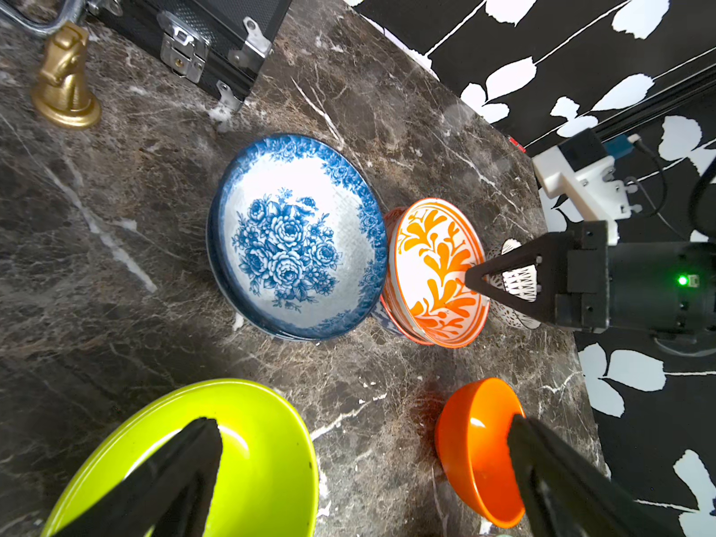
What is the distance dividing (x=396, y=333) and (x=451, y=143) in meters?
0.332

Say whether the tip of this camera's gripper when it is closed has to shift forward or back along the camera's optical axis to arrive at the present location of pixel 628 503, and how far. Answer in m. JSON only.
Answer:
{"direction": "back", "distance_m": 0.035}

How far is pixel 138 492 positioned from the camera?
6.8 centimetres

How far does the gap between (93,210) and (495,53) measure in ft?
2.009

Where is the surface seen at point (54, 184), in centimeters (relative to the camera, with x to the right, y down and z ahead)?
(-17.0, -4.4, 17.1)

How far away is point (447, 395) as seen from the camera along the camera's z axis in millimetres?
336

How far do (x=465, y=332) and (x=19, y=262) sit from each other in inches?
11.13

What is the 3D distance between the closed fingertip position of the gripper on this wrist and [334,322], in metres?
0.096

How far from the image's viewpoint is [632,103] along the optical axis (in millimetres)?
632

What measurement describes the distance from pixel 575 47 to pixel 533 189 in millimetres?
269

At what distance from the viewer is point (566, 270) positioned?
0.692 ft

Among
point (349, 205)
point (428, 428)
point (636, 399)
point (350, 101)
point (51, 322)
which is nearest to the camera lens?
point (51, 322)

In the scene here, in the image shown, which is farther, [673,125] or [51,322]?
[673,125]

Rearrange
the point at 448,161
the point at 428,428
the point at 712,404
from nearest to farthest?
the point at 428,428 → the point at 448,161 → the point at 712,404

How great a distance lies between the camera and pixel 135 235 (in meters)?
0.189

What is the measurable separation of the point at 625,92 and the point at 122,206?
0.872 meters

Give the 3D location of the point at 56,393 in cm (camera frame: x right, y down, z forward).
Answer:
(-15.0, 5.8, 15.4)

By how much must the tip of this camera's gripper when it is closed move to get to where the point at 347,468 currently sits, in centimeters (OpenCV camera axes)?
(-1.0, 9.9, 14.4)

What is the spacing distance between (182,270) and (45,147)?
0.309 feet

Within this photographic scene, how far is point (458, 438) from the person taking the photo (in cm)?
26.0

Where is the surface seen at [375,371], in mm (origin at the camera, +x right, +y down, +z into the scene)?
(16, 89, 281)

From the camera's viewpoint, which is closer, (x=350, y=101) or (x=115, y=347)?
(x=115, y=347)

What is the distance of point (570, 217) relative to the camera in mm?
741

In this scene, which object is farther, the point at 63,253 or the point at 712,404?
the point at 712,404

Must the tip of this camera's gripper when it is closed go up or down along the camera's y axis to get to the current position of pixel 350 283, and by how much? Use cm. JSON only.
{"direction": "up", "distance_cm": 3.8}

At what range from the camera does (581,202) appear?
22.7 centimetres

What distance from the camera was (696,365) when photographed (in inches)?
21.83
